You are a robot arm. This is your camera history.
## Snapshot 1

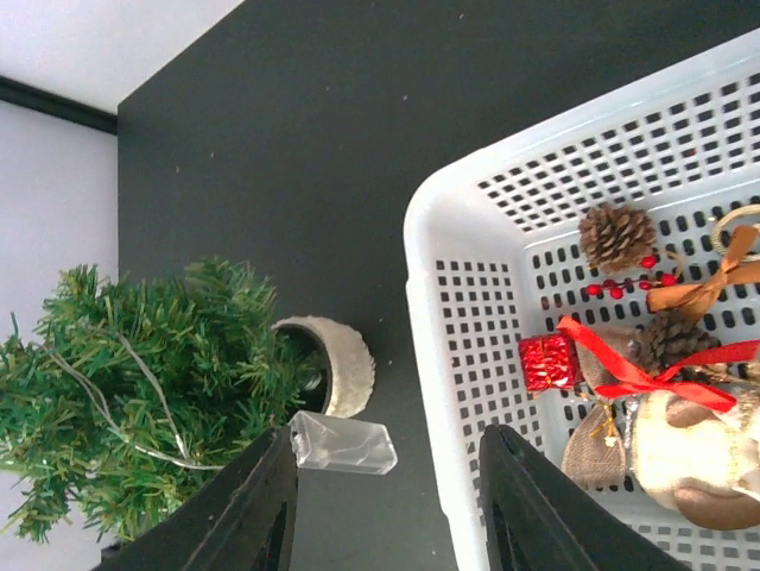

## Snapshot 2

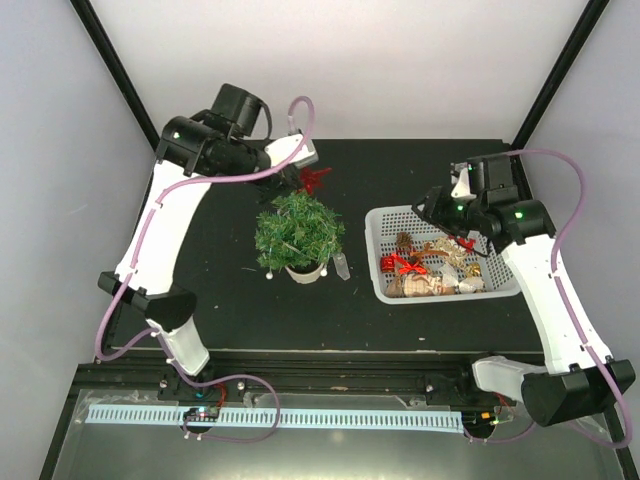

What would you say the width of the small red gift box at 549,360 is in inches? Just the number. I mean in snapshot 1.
1.4
